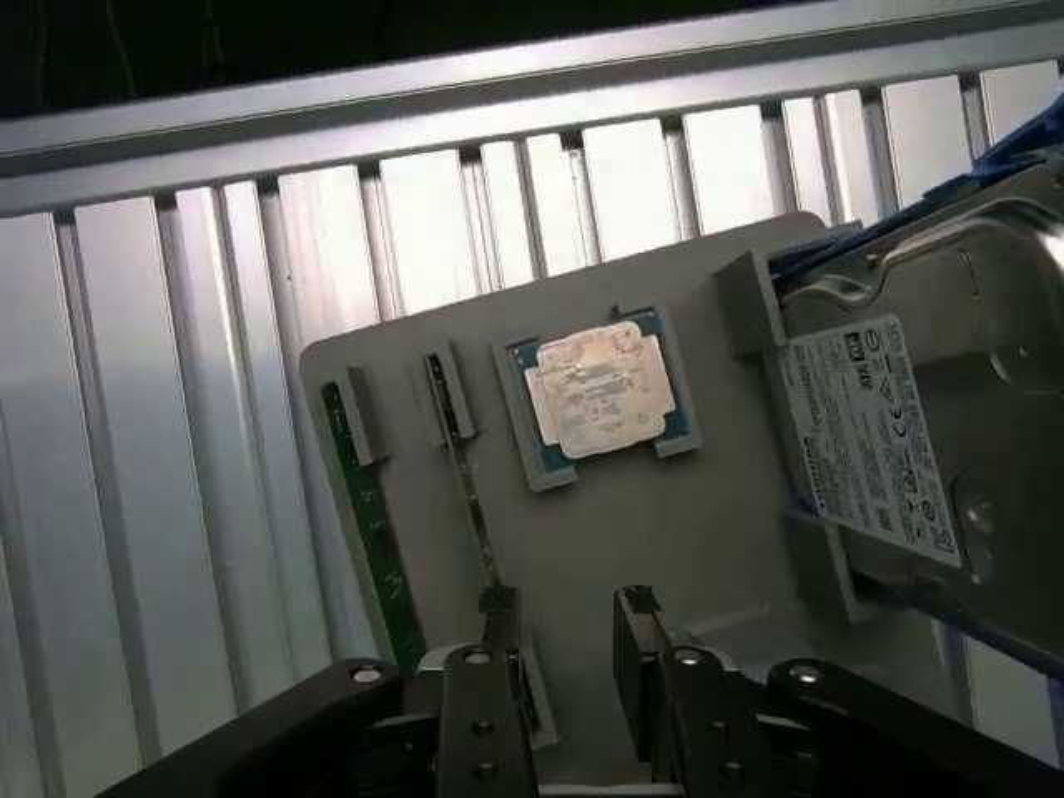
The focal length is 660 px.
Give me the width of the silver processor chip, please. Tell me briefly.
Roughly 4.8 cm.

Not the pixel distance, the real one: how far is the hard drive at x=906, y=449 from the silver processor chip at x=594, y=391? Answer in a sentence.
It comes to 10.2 cm.

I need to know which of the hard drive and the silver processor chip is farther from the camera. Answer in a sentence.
The silver processor chip is more distant.

